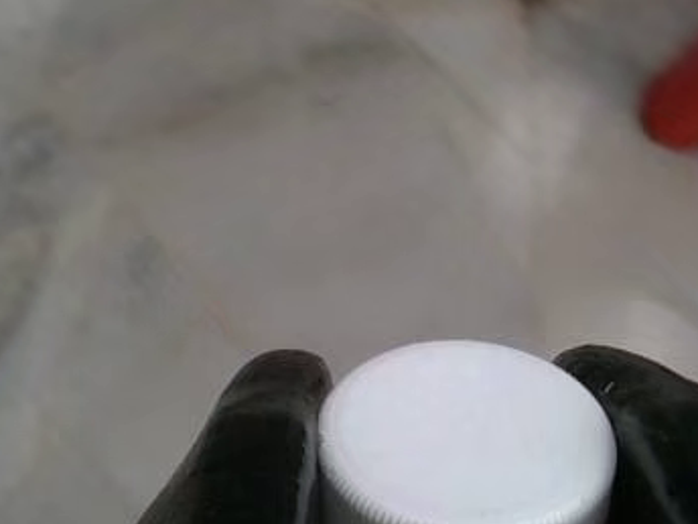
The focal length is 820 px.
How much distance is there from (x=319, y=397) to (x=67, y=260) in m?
0.708

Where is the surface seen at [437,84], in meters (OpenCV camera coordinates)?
(0.090, -0.184, 0.877)

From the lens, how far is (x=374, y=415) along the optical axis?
0.079 meters

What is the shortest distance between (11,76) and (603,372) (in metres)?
0.850

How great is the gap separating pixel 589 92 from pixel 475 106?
0.126 m

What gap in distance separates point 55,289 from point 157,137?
18.9 centimetres

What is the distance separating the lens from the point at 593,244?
0.857 m

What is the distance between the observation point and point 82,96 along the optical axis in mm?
823

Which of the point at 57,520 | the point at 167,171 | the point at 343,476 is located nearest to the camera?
the point at 343,476

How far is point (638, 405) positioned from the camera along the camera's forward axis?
7.6cm

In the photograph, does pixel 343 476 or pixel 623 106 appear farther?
pixel 623 106

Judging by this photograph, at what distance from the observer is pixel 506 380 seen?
83mm

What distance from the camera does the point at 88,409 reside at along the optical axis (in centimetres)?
68.1

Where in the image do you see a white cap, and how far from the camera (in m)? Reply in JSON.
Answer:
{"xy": [465, 457], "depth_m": 0.074}

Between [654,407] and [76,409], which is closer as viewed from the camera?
[654,407]

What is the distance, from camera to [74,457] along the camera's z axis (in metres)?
0.667

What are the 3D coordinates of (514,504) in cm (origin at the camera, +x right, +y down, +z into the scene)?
(1.4, 2.1, 7.0)

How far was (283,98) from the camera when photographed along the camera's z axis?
33.52 inches
